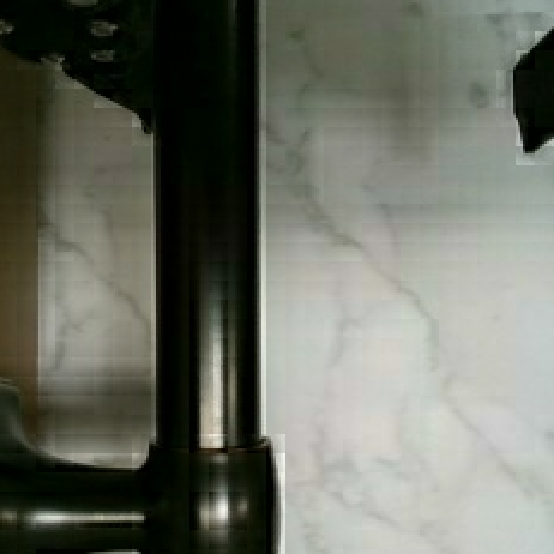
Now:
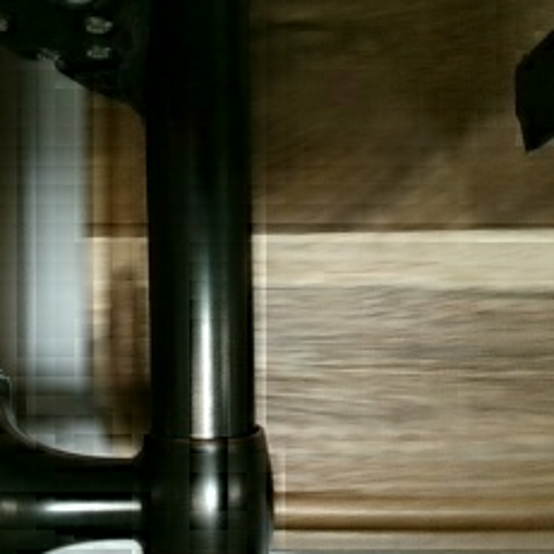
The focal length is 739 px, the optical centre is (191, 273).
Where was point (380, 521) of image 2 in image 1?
out of view
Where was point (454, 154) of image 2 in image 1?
out of view
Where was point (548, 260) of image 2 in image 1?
out of view
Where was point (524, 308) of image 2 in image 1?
out of view
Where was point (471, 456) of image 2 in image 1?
out of view
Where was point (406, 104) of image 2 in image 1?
out of view
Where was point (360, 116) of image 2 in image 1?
out of view
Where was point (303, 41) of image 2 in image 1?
out of view
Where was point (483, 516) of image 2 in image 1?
out of view
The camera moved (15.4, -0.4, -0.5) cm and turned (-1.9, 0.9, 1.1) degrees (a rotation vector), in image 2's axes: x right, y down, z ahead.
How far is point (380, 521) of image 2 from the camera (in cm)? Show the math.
Match in image 1: out of view, so can't triangulate
Depth by eye ≈ 21.0 cm
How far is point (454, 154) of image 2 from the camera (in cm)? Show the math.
Match in image 1: out of view, so can't triangulate
Depth by eye ≈ 20.8 cm
